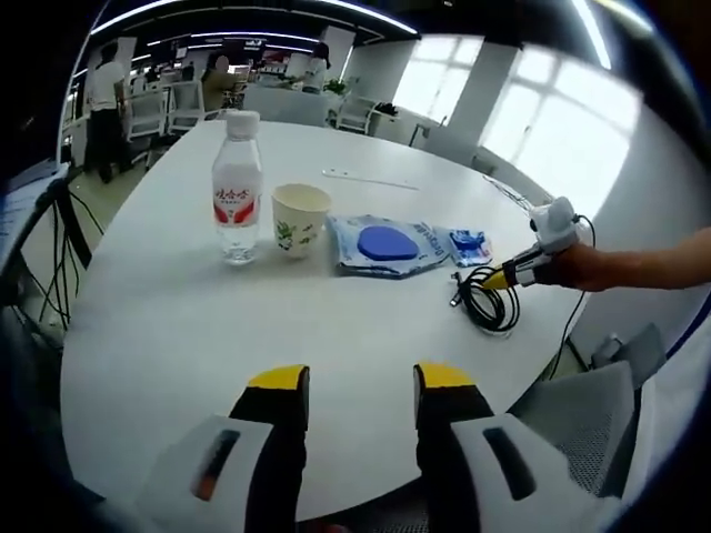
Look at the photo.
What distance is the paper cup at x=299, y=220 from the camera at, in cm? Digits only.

25.3

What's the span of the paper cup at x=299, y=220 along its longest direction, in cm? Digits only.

9.5

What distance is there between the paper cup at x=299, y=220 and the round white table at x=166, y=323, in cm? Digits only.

18.9

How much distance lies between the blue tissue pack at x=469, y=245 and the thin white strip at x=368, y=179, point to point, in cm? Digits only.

31.0

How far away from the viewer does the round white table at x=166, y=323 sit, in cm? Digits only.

17.2

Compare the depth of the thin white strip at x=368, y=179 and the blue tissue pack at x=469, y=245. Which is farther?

thin white strip

